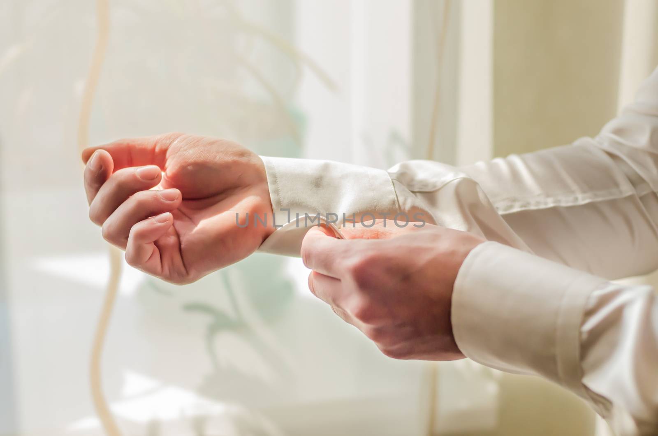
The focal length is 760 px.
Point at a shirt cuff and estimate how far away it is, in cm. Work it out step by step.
Location: (521, 313)
Edges: (460, 268), (582, 371)
Size in the image = √((582 − 460)² + (371 − 268)²) = 160 px
Actual size ≈ 9.5 cm
Depth = focal length × actual size / size in the image = 760 × 9.5 / 160 = 45.1 cm
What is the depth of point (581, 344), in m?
0.438
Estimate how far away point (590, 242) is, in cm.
65.7
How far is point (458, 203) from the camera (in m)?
0.618
